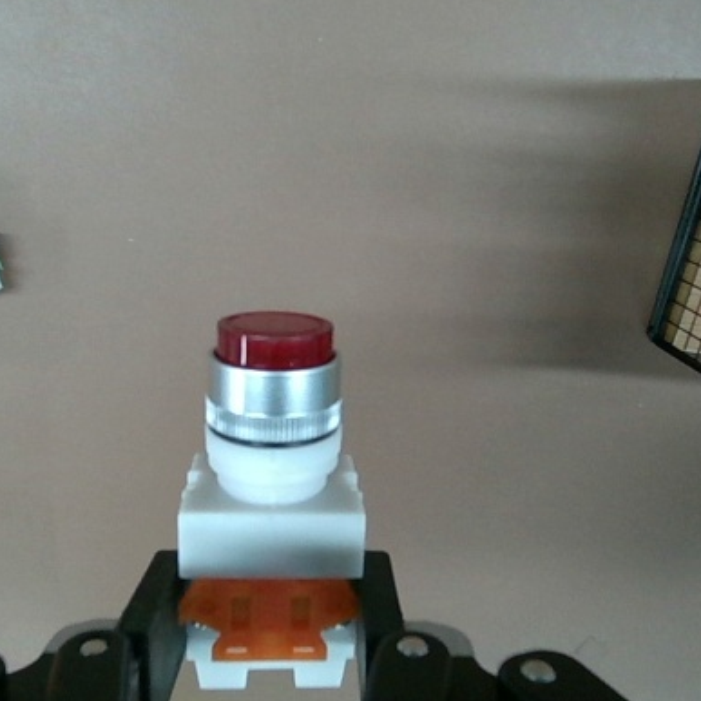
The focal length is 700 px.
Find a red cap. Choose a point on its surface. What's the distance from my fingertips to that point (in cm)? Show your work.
Where the fingertips would meet: at (269, 615), depth ≈ 16.4 cm
Red cap: at (258, 341), depth ≈ 13.9 cm
Ahead = object depth - fingertip depth = 13.9 - 16.4 = -2.5 cm
Right of the fingertips ≈ -0.1 cm
Down from the fingertips ≈ -6.4 cm
Total distance = sqrt(ahead^2 + right^2 + down^2) = sqrt((-2.5)^2 + (-0.1)^2 + (-6.4)^2) = 6.9 cm
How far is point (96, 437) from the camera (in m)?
0.46
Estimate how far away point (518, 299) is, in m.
0.43
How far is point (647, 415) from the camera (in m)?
0.47
